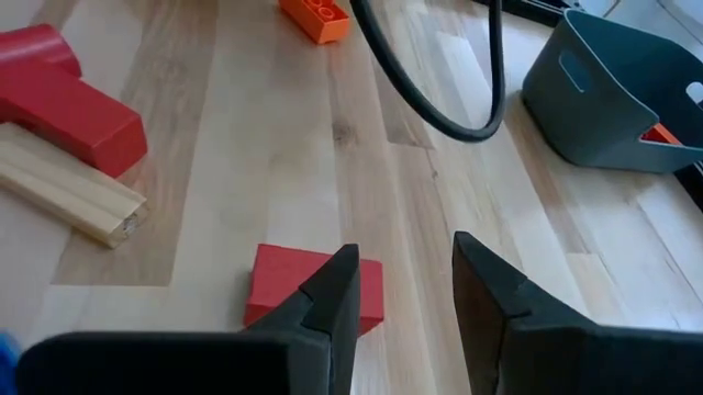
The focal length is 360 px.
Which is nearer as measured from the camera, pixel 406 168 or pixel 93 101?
pixel 93 101

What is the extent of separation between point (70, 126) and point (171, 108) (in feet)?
0.219

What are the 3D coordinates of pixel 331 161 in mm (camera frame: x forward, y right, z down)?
(241, -17, -25)

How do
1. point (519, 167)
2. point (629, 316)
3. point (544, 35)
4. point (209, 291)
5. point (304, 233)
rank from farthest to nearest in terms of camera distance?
1. point (544, 35)
2. point (519, 167)
3. point (629, 316)
4. point (304, 233)
5. point (209, 291)

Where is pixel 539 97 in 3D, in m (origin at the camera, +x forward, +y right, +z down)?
(0.349, 0.181, -0.100)

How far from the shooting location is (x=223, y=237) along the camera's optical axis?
0.613ft

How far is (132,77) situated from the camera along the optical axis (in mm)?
223

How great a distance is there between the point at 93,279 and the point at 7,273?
3.1 centimetres

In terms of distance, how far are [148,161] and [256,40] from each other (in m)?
0.143

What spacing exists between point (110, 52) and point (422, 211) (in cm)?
23.0

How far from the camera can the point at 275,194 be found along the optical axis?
0.695 ft

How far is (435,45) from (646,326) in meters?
0.310

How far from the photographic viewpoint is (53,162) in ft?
0.537

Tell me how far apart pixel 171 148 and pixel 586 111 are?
0.322 meters

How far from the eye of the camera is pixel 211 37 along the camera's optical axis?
0.881 feet

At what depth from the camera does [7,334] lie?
5.38 inches

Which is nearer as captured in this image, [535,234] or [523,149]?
[535,234]

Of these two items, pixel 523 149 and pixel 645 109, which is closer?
pixel 645 109

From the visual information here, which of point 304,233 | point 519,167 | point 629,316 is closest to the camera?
point 304,233

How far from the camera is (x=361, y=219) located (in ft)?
0.730

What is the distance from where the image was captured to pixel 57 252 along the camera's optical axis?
0.157 metres

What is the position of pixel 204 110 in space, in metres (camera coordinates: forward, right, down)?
(0.229, -0.098, -0.057)

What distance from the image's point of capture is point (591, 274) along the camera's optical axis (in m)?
0.264
